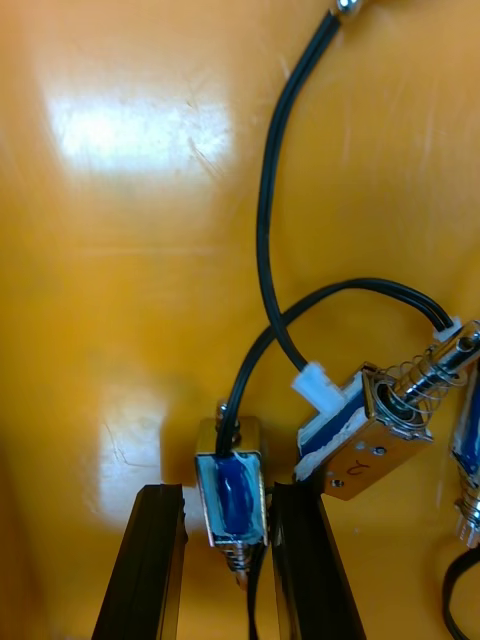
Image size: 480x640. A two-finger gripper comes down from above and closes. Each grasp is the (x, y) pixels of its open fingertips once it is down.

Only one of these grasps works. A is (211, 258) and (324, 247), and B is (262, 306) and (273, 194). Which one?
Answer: A

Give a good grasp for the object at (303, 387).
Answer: [[181, 298], [378, 265]]

